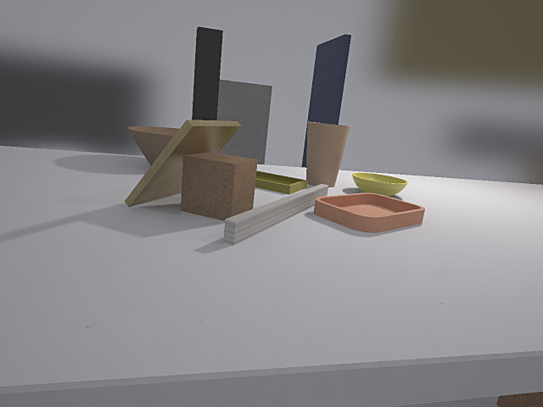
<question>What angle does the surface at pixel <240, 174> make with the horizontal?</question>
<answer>90°.</answer>
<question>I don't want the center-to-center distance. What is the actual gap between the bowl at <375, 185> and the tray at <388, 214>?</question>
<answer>5.4 cm.</answer>
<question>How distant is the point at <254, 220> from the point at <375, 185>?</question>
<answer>30.5 cm.</answer>
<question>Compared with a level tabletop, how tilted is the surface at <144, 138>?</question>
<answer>60°.</answer>
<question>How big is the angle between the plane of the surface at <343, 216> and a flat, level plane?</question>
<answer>90°.</answer>
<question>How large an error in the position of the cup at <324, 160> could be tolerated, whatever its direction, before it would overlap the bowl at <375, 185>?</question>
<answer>2.4 cm.</answer>
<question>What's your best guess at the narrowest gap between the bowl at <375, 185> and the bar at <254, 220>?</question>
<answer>8.7 cm.</answer>
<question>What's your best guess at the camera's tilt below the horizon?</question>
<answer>14°.</answer>
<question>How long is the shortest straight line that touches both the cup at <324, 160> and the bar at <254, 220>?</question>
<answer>9.0 cm.</answer>
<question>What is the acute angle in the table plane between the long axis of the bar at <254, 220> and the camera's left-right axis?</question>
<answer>63°.</answer>
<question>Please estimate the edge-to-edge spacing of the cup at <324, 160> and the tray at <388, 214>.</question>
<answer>11.0 cm.</answer>
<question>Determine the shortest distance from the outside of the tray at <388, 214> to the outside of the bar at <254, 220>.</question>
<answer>1.1 cm.</answer>
